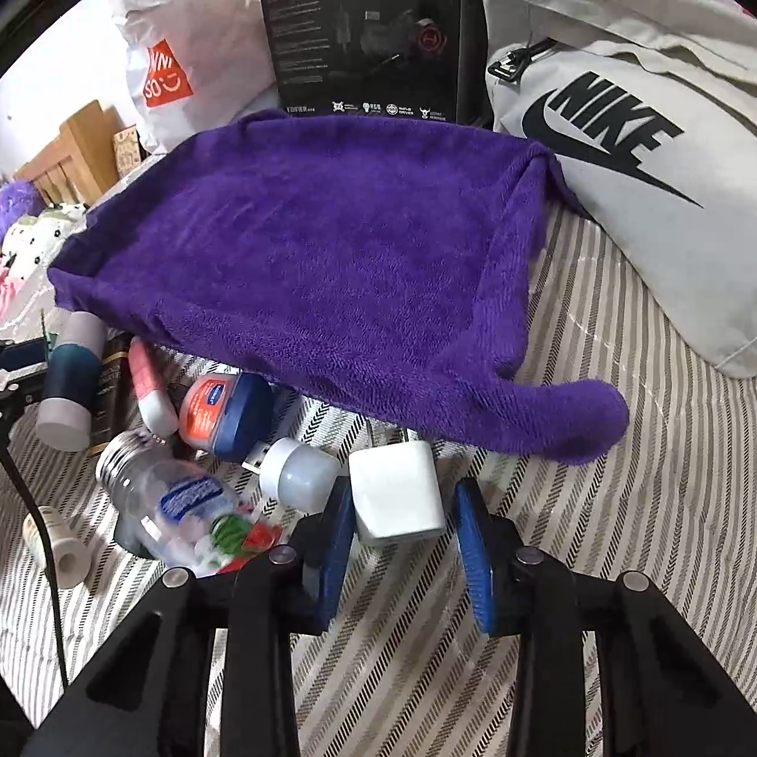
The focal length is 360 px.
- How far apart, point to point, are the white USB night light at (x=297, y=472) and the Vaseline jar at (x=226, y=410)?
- 4cm
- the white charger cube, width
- 3cm
